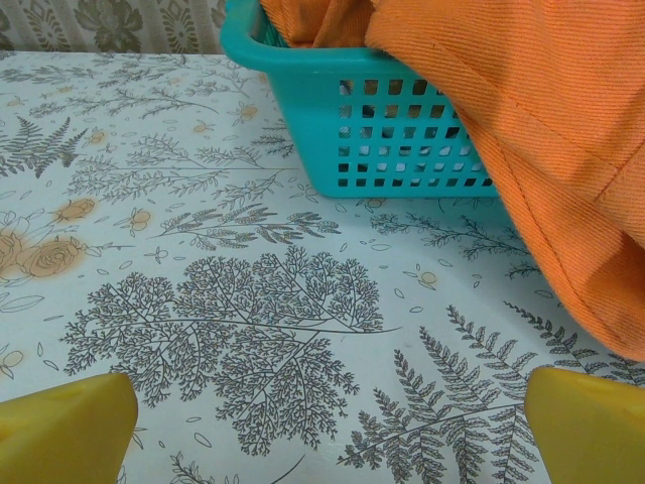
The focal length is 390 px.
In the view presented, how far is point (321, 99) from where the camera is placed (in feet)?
0.571

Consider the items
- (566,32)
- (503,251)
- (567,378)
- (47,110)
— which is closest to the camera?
(567,378)

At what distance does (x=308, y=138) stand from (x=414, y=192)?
2.93 inches

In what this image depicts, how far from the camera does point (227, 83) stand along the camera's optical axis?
0.354 meters

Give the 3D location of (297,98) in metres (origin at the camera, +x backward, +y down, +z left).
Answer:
(-0.175, -0.064, 0.012)

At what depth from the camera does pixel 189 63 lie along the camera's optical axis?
38.3 centimetres

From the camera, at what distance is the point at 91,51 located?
423 mm

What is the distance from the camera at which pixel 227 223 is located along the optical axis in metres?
0.238

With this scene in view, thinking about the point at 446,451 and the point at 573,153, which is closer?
the point at 573,153

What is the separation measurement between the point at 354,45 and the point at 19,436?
18.1cm

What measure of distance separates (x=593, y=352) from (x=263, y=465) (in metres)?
0.155

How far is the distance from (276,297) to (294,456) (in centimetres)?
7.5

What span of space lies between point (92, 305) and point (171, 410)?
7.6 centimetres

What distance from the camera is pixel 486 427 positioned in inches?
6.28

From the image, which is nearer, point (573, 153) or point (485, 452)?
point (573, 153)

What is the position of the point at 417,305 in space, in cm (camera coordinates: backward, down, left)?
(-19.9, 3.2, -4.7)

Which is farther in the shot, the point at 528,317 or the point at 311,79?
the point at 528,317

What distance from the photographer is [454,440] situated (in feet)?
0.513

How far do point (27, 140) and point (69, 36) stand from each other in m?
0.186

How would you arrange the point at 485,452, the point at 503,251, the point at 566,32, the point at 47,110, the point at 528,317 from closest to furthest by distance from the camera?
the point at 566,32, the point at 485,452, the point at 528,317, the point at 503,251, the point at 47,110

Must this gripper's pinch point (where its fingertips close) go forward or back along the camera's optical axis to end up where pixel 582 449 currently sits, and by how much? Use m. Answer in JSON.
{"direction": "back", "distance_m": 0.018}

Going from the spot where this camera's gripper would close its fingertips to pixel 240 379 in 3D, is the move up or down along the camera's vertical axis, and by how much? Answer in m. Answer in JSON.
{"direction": "down", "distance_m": 0.026}

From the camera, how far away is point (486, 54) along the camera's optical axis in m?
0.128

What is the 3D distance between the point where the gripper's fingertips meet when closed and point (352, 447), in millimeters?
78

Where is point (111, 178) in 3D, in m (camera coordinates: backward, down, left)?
(-0.267, -0.043, 0.146)

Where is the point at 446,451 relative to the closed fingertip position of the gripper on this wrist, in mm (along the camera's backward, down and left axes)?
(-61, 47, -47)

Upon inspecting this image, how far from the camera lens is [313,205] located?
24.7cm
